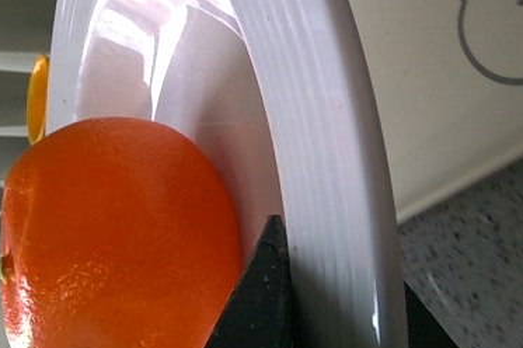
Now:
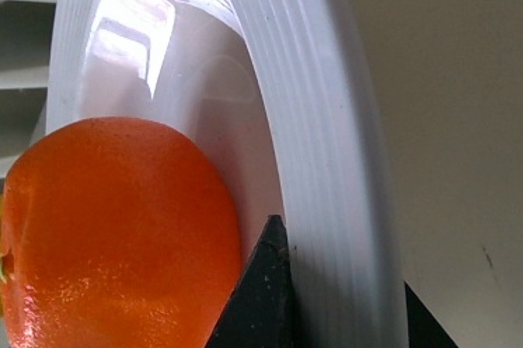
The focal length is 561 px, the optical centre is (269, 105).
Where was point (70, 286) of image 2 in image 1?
moved
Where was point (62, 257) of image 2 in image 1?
moved
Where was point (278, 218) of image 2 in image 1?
on the gripper
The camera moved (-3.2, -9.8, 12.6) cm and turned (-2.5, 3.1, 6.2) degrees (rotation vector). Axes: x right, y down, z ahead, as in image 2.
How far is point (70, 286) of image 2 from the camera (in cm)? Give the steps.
Match in image 1: it moved, so can't triangulate
Estimated depth ~ 12.5 cm
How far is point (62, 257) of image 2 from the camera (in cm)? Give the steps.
Match in image 1: it moved, so can't triangulate
Estimated depth ~ 12.6 cm
